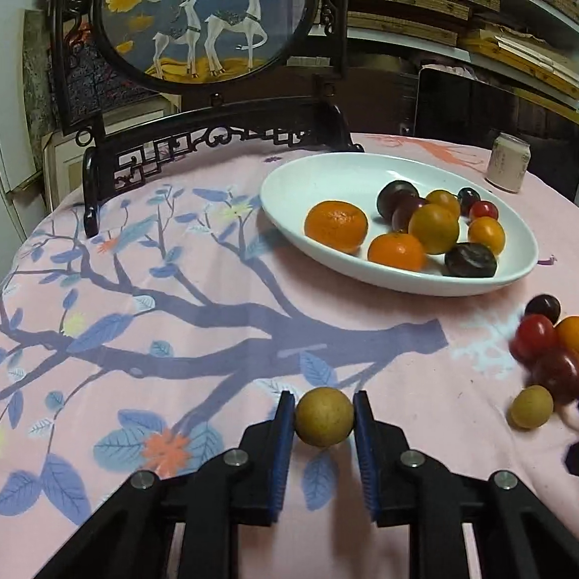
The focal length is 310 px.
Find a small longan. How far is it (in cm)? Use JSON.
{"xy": [324, 416], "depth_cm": 10.7}
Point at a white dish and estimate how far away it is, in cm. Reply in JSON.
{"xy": [292, 189], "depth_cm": 28.1}
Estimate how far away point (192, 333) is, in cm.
17.8
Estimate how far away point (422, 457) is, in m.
0.077
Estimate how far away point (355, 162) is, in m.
0.333
